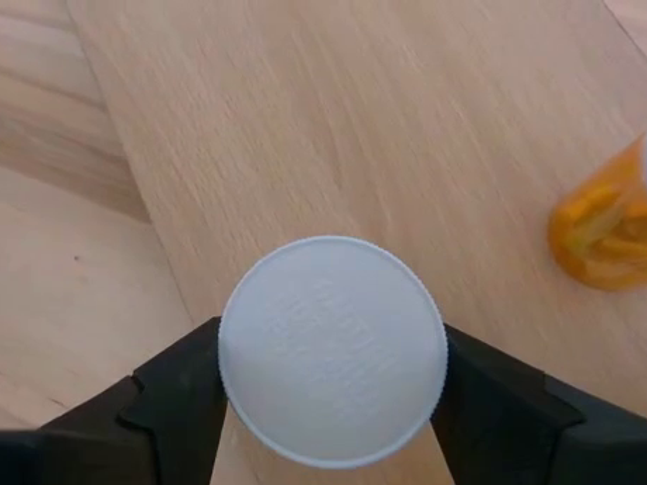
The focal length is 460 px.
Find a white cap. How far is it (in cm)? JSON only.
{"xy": [334, 342], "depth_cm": 9.0}
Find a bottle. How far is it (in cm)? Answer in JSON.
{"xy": [643, 227], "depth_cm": 11.1}
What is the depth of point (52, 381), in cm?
22.0
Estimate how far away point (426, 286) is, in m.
0.161
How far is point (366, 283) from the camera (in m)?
0.092
